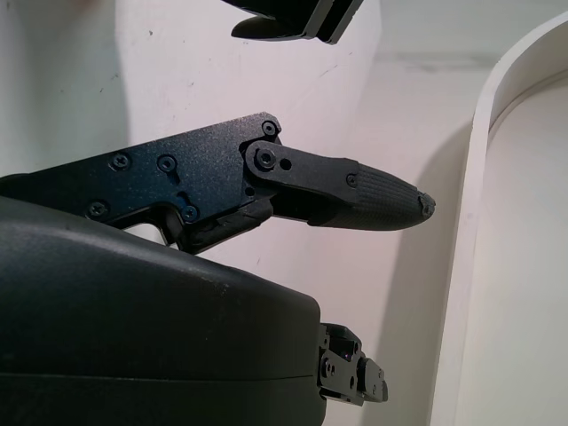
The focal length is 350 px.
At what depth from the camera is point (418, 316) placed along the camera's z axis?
2.606 ft

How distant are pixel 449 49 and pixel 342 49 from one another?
2.495 feet

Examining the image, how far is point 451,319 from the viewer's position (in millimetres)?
624

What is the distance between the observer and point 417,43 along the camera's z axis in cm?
128.2

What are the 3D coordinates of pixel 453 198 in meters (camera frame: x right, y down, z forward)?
(0.451, -0.043, 0.971)

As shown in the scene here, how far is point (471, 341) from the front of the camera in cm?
71.6

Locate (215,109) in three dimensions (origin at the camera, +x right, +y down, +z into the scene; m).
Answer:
(-0.077, -0.105, 0.351)

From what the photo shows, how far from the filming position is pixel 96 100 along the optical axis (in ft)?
0.756

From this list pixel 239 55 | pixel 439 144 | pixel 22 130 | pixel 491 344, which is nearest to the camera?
pixel 22 130

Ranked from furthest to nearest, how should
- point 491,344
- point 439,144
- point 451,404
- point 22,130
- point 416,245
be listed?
1. point 439,144
2. point 416,245
3. point 491,344
4. point 451,404
5. point 22,130

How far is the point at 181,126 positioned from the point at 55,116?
0.369ft

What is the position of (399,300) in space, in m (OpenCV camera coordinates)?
(0.254, 0.203, 0.817)

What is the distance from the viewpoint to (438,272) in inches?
32.60

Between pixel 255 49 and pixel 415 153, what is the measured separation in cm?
79.9

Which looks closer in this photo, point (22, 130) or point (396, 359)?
point (22, 130)

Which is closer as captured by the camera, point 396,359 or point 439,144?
point 396,359

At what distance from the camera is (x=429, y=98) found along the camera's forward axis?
1159 millimetres

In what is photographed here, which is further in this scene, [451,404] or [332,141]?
[332,141]

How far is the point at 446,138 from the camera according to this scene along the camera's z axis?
107.2cm

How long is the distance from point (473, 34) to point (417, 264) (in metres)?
0.904

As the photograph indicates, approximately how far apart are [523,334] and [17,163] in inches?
33.20

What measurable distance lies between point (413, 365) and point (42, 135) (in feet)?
2.573

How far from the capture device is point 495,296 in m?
0.743
